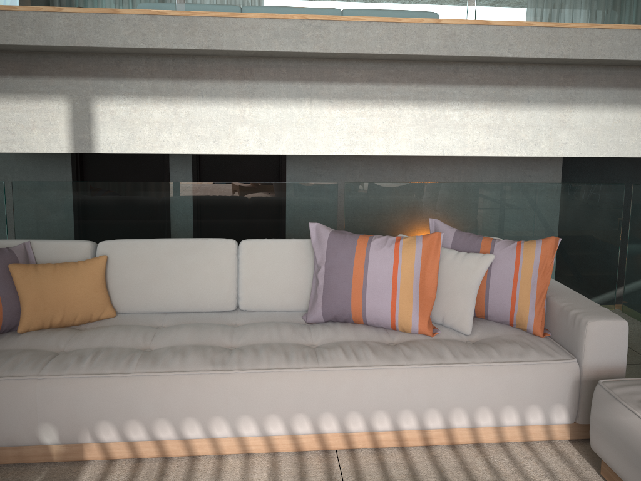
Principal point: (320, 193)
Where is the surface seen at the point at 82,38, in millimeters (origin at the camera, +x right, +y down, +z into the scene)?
(-1236, -809, 2879)

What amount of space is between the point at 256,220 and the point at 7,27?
188 cm

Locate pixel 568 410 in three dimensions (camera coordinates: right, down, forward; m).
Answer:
(1.07, 0.94, 2.39)

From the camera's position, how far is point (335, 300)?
2.72 meters

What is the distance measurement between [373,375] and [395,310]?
405 mm

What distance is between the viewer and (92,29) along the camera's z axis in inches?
113

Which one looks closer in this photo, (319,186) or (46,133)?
(46,133)

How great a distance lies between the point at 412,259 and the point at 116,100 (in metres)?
1.92

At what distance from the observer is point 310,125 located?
334 cm

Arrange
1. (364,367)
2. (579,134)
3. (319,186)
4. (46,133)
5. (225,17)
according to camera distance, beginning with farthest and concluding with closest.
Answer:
1. (319,186)
2. (579,134)
3. (46,133)
4. (225,17)
5. (364,367)

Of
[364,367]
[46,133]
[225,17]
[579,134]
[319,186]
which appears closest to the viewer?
[364,367]

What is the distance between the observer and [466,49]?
307 cm

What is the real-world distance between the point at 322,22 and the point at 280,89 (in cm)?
50

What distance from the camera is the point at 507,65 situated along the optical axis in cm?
340

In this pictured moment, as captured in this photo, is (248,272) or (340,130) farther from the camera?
(340,130)

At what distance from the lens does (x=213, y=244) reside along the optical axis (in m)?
2.96

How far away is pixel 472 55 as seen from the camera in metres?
3.08

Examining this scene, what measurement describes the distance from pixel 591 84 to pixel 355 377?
2431mm

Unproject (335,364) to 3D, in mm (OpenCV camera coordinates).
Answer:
(61, 712, 2306)

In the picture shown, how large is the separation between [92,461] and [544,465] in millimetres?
1871

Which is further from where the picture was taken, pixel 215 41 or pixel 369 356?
pixel 215 41

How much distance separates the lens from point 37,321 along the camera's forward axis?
2.58m

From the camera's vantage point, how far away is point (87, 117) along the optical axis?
10.5 feet
